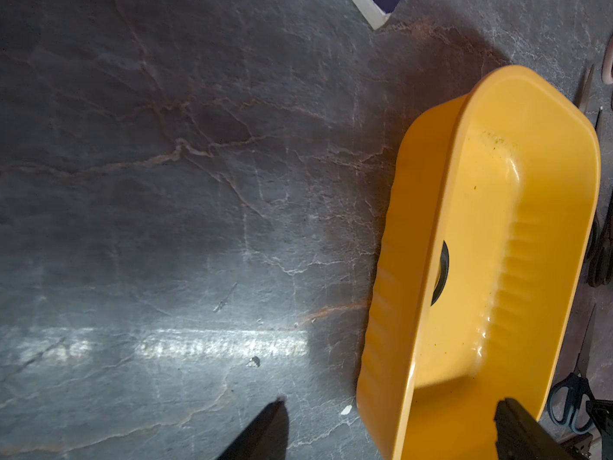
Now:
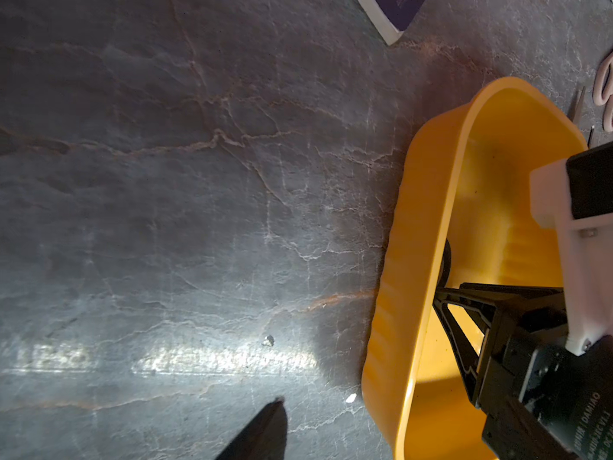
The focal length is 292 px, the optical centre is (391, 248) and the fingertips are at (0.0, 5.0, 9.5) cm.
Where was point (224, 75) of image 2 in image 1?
[183, 76]
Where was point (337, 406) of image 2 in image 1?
[332, 419]
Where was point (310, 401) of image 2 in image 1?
[303, 417]
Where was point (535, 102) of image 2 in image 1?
[540, 92]
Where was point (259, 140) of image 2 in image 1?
[229, 147]
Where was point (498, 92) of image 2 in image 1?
[499, 83]
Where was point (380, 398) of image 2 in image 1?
[372, 411]
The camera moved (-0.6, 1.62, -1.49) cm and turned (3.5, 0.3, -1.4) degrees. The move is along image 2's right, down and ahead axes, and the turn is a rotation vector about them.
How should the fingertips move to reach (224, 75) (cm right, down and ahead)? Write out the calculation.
Same point in image 1: (183, 76)
Lens distortion: small
Without the rotation = (183, 76) rotated by (-3.5, -0.3, 1.4) degrees = (192, 94)
Parallax in x = 192 − 224 = -32 px
Pixels from centre = 192 − 391 = -199 px
Depth = (focal length × move right − pixels from centre × move ahead) / parallax = (292 × (-0.6) − (-199) × (-1.49)) / (-32) = (-175.2 − 296.51) / (-32) = -471.71 / (-32) = 14.7 cm
Right of the camera ≈ -8.4 cm
Down from the camera ≈ -8.2 cm
Offset = (right, down, depth) − fingertips = (-8.4, -8.2, 14.7) − (0.0, 5.0, 9.5) = (-8.4, -13.2, 5.2) cm
Between the fingers? no
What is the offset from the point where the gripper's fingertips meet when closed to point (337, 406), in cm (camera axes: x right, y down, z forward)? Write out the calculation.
Same point in image 1: (332, 419)
Lens distortion: small
Without the rotation = (332, 419) rotated by (-3.5, -0.3, 1.4) degrees = (324, 442)
Parallax in y = 442 − 406 = 36 px
Pixels from centre = 442 − 248 = 194 px
Depth = (focal length × move down − pixels from centre × move ahead) / parallax = (292 × 1.62 − 194 × (-1.49)) / 36 = (473.04 − (-289.06)) / 36 = 762.1 / 36 = 21.2 cm
Right of the camera ≈ -3.9 cm
Down from the camera ≈ 10.7 cm
Offset = (right, down, depth) − fingertips = (-3.9, 10.7, 21.2) − (0.0, 5.0, 9.5) = (-3.9, 5.7, 11.7) cm
Between the fingers? no
